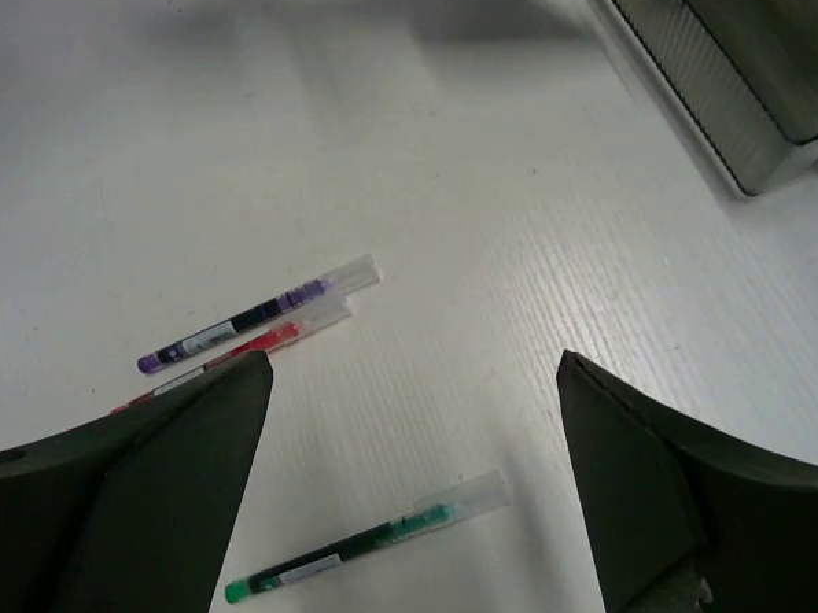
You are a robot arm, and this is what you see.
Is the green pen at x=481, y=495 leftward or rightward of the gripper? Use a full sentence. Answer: Horizontally, the green pen is offset from the gripper to the right.
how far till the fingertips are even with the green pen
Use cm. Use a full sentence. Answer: To be level with the green pen, the gripper must still advance 0.9 centimetres.
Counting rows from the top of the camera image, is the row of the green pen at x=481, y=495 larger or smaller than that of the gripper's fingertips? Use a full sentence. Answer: The row number is larger for the green pen at x=481, y=495.
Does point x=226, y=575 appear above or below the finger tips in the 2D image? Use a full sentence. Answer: Point x=226, y=575 appears below the finger tips in the 2D image.
